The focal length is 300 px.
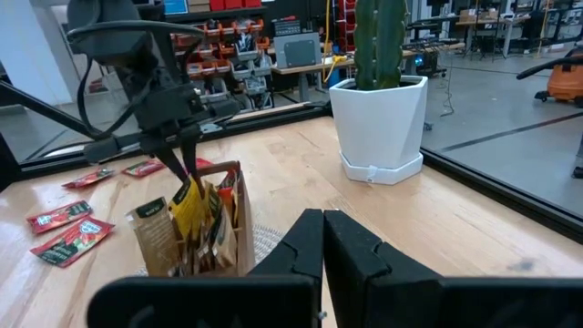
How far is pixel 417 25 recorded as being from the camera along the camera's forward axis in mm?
4063

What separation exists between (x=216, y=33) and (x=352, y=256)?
226.4 cm

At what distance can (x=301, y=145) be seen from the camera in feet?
2.05

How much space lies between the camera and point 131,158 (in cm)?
65.4

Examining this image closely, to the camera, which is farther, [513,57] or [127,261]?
[513,57]

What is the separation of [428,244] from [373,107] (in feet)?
0.60

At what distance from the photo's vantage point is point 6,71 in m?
3.56

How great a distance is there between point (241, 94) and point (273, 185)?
74.61 inches

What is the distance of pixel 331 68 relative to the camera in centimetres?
227.9

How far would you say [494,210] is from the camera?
366 millimetres

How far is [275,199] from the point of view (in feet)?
1.44

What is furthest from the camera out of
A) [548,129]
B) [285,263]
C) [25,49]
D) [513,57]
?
[513,57]

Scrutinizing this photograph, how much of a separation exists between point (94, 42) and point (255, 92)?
2018 millimetres

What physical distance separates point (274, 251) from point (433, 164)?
18.26 inches

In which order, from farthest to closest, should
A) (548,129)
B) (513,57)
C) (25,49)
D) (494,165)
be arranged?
1. (513,57)
2. (25,49)
3. (548,129)
4. (494,165)

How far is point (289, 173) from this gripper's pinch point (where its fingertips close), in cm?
40.3

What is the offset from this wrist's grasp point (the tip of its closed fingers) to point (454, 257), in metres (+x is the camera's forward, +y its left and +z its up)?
(0.193, -0.156, -0.075)

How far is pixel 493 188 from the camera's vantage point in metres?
0.38

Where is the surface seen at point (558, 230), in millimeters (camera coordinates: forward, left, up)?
(320, -291, -70)

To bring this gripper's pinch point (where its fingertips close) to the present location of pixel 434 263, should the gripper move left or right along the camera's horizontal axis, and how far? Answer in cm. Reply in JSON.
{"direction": "right", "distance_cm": 13.2}

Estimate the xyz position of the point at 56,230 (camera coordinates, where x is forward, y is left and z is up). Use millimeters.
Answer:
(423, 344, -92)

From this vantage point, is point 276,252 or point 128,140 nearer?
point 276,252

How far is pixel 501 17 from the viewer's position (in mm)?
4271

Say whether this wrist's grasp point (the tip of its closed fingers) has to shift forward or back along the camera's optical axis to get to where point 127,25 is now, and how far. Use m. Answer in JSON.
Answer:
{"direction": "forward", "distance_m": 0.152}

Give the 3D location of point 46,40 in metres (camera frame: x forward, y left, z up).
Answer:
(3.714, 3.130, 1.605)

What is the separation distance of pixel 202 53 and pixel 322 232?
2.30 metres

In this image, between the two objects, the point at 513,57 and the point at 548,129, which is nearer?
the point at 548,129
